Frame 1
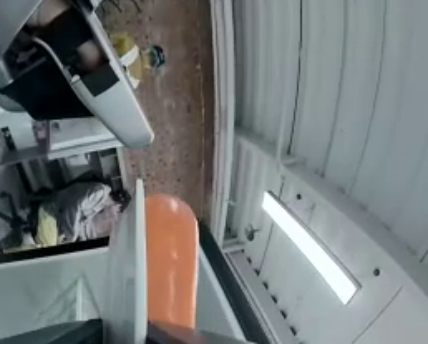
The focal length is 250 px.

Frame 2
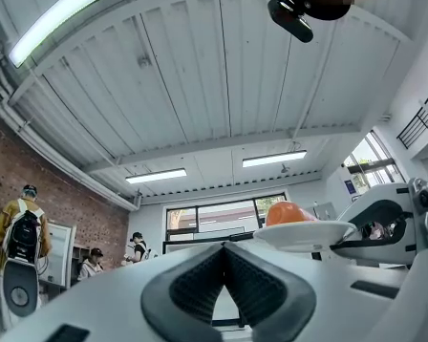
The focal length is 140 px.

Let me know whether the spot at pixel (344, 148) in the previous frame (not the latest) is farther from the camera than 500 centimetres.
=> no
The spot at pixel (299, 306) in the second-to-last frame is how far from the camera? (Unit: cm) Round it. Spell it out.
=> two hundred sixty-two centimetres
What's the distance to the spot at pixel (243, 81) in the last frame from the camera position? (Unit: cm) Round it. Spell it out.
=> one hundred fifty-one centimetres
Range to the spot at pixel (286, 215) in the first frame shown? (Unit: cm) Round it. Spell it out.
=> two hundred twelve centimetres
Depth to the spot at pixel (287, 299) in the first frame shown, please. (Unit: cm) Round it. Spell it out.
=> two hundred eighty centimetres
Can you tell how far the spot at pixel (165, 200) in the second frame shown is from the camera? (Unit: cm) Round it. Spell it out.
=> three hundred seventy-eight centimetres
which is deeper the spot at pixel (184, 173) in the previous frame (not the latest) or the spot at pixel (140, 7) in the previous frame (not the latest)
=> the spot at pixel (184, 173) in the previous frame (not the latest)
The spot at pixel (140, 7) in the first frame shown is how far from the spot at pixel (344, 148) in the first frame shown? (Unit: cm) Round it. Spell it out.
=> two hundred eighteen centimetres
